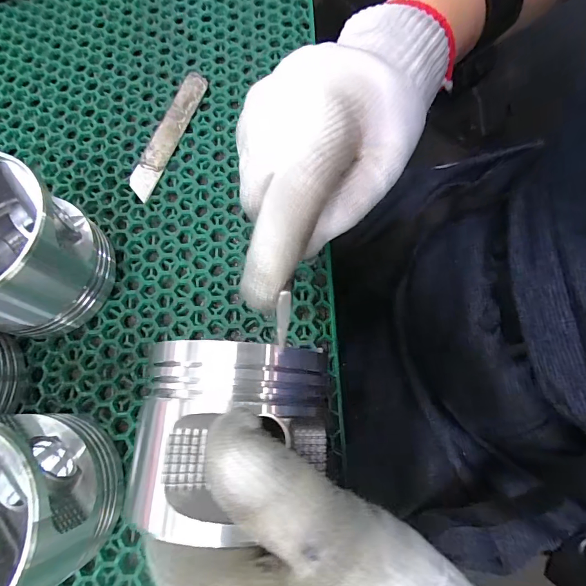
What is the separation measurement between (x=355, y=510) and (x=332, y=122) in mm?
134

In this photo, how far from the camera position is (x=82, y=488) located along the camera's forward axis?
16.2 cm

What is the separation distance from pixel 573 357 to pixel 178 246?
0.240 metres

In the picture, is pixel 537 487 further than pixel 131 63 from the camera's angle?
Yes

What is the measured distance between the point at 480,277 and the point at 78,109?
32.4cm

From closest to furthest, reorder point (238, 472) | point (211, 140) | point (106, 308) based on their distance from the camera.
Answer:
1. point (238, 472)
2. point (106, 308)
3. point (211, 140)

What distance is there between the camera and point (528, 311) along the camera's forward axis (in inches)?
8.92

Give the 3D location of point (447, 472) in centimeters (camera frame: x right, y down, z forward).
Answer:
(14.6, 16.9, 34.2)

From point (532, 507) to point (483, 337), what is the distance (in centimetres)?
15.9

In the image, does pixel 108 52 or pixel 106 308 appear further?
pixel 108 52

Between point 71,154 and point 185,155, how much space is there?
0.079 m

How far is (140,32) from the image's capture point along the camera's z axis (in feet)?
0.898

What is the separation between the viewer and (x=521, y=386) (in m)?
0.261

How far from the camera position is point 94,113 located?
25.6 centimetres

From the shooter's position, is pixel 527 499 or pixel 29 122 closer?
pixel 29 122

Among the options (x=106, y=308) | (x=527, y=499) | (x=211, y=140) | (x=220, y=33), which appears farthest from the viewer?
(x=527, y=499)

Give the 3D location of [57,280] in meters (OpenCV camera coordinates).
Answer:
(-0.126, -0.007, 0.192)

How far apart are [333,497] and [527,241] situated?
0.199 meters

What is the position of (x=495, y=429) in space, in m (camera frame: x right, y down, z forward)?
(0.161, 0.108, 0.287)

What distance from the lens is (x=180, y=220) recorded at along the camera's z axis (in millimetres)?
234

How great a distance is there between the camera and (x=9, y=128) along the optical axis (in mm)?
254

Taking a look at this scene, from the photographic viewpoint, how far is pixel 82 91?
26.0cm

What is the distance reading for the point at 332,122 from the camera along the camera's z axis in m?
0.135
